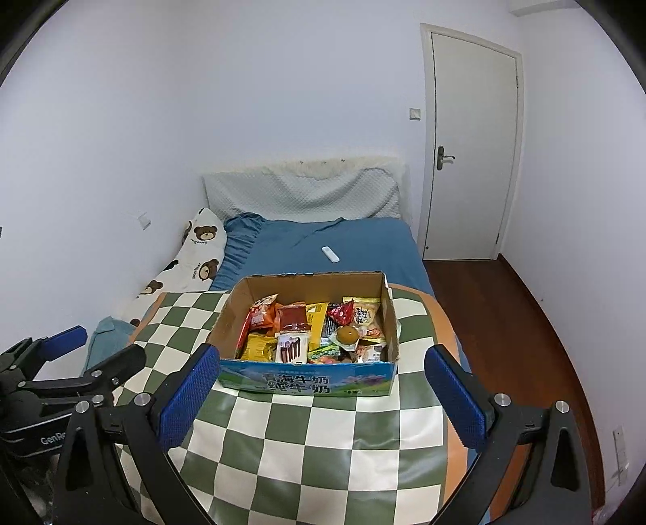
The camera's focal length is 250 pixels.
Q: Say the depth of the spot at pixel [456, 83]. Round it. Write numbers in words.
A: one hundred fifteen centimetres
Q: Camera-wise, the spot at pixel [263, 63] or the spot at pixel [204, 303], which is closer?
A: the spot at pixel [204, 303]
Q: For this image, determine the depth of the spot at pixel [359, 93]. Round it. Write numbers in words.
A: one hundred thirty centimetres
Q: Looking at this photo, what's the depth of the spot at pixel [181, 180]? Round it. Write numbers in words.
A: one hundred thirty-eight centimetres
